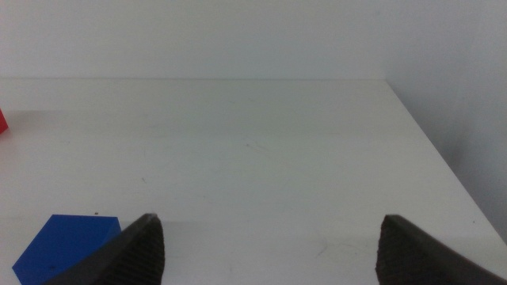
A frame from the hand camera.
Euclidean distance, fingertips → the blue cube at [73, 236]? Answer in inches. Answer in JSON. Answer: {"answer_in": 7.3}
